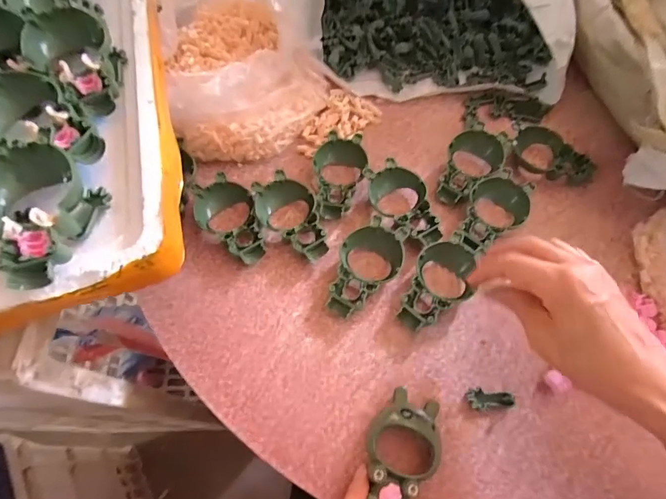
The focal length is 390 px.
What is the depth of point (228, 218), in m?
0.388
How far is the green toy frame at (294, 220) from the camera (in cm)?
40.0
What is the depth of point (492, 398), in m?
0.328
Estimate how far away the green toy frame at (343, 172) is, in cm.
42.4
